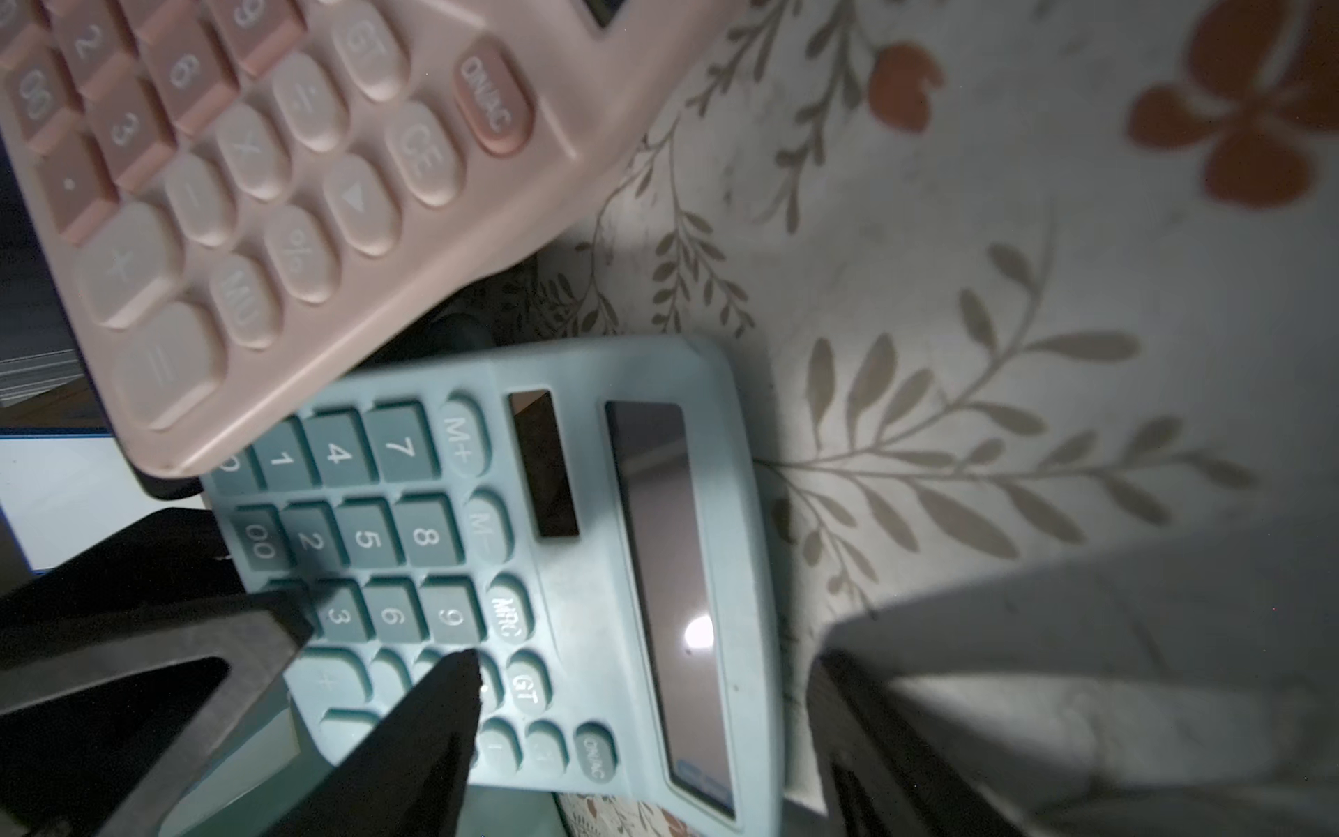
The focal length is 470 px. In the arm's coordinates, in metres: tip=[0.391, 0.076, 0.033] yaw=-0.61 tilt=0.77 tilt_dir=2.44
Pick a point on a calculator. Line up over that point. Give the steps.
Calculator: pixel (509, 503)
Spot straight below the gripper: (687, 644)
Gap right in the image ≈ -0.040 m
Gap up in the image ≈ 0.023 m
Image right, in the arm's axes = (cos(yaw), sin(yaw)) = (cos(-0.61), sin(-0.61)) = (0.820, -0.573)
Image up, in the arm's axes = (-sin(yaw), cos(yaw)) = (0.573, 0.820)
Move = gap right × image right + gap up × image up = -0.040 × (0.820, -0.573) + 0.023 × (0.573, 0.820) = (-0.020, 0.042) m
New position = tip + move = (0.391, 0.076) + (-0.020, 0.042) = (0.371, 0.118) m
Distance to move = √((-0.020)² + 0.042²) = 0.047 m
Lined up already (within 0.02 m)? 0.047 ≥ 0.02, so no
